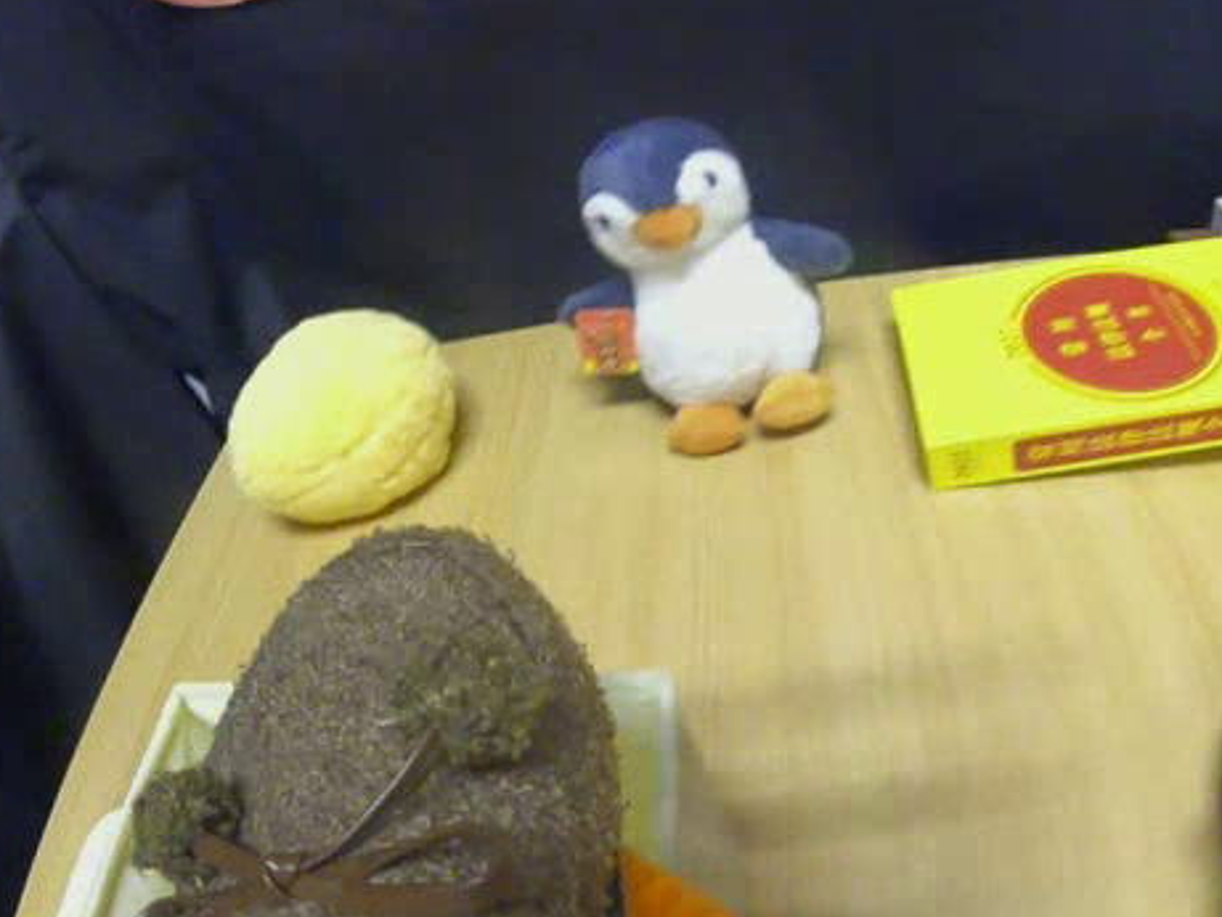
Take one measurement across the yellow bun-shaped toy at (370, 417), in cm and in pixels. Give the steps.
Actual size ~ 15.2 cm
Edges: (231, 417), (457, 417)
Size in pixels = 457 - 231 = 226 px
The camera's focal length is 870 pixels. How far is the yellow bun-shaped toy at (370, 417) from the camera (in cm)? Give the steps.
Depth = focal length * actual size / size in pixels = 870 * 15.2 / 226 = 58.5 cm
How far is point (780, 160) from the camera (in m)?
0.643
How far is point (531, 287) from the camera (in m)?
0.817
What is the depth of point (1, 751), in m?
0.793
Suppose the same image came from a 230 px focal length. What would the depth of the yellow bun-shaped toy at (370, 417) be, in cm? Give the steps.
Depth = focal length * actual size / size in pixels = 230 * 15.2 / 226 = 15.5 cm
